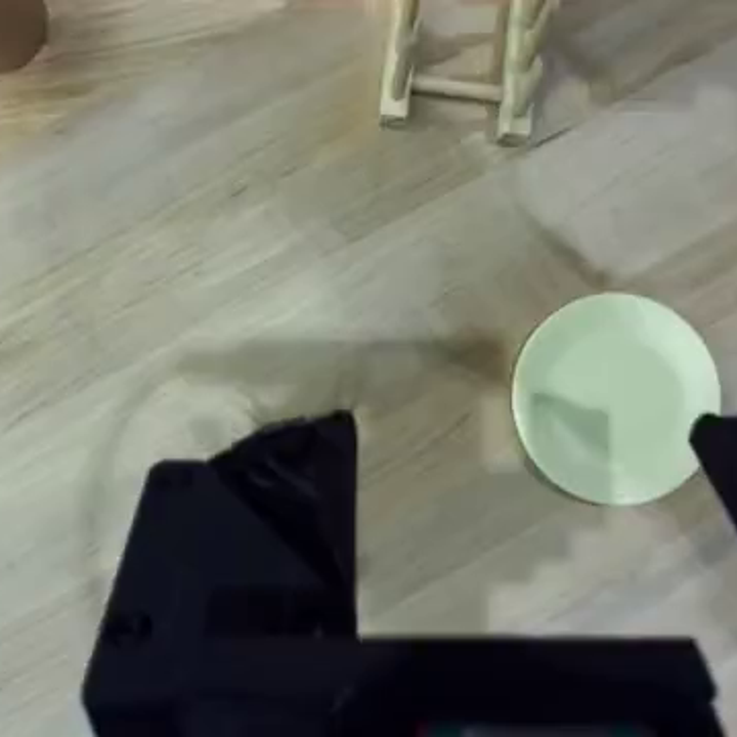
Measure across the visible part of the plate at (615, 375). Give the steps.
True size ≈ 11.4 cm
Opposite edges: (576, 496), (650, 301)
Apparent size = sqrt((650 - 576)^2 + (496 - 301)^2) = 209 px
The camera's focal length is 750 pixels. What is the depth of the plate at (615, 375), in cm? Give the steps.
Depth = focal length * true size / apparent size = 750 * 11.4 / 209 = 40.9 cm
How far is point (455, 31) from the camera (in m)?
0.423
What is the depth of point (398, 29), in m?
0.402
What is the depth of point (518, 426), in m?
0.400
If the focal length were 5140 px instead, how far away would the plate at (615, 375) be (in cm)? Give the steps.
Depth = focal length * true size / apparent size = 5140 * 11.4 / 209 = 280.4 cm
